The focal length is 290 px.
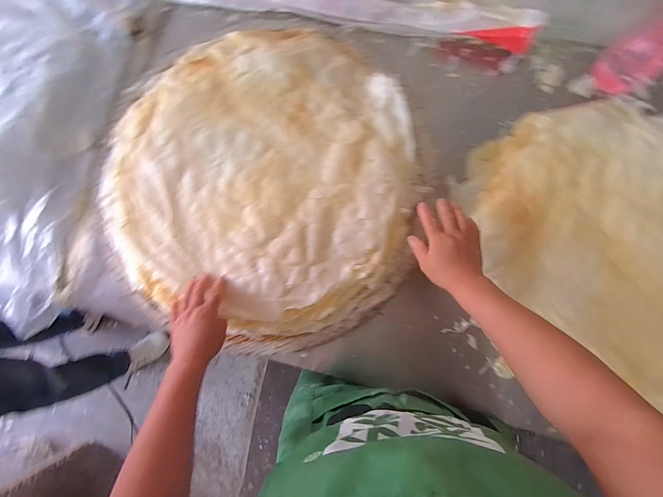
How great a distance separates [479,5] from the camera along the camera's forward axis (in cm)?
58.2

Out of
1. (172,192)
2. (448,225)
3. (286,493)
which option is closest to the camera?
(286,493)

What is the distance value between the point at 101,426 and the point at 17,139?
1.503m

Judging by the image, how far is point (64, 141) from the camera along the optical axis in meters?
0.653

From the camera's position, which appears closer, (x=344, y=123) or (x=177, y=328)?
(x=177, y=328)

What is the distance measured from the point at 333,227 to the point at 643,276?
596mm

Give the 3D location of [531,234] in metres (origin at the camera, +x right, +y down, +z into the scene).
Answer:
(0.390, -0.026, 0.556)

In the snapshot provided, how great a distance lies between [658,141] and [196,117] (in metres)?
0.912

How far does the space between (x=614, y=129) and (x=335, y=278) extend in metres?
0.635

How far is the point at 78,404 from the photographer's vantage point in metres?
1.386

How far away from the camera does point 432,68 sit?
0.625 m

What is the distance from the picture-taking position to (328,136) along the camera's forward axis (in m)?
0.557

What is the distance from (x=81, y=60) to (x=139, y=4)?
206 millimetres

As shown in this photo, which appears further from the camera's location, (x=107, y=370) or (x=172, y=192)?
(x=107, y=370)

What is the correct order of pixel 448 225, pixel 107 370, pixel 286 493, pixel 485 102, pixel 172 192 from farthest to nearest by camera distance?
pixel 107 370, pixel 485 102, pixel 172 192, pixel 448 225, pixel 286 493

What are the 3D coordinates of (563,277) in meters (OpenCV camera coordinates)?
(0.454, 0.057, 0.559)

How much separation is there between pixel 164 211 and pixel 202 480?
1366mm

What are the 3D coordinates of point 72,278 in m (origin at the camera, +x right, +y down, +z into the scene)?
(-0.579, 0.067, 0.638)

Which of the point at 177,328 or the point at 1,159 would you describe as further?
the point at 1,159

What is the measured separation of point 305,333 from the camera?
1.860ft

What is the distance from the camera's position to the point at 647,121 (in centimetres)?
57.6

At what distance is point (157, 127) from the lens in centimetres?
57.4

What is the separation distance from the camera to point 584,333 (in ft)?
1.760
